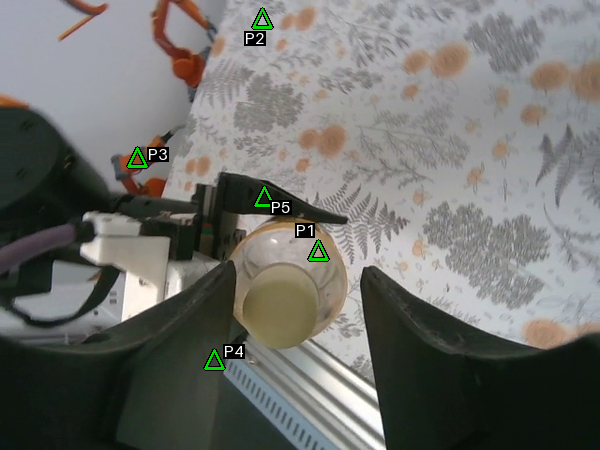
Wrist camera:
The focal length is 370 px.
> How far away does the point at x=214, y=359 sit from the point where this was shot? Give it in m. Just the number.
0.113
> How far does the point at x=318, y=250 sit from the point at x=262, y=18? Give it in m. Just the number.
0.606
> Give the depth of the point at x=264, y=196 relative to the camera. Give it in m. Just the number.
0.234
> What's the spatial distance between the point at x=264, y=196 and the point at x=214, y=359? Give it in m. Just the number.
0.134
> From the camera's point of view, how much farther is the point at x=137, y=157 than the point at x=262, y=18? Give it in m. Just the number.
0.123
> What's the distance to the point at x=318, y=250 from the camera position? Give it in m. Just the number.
0.170
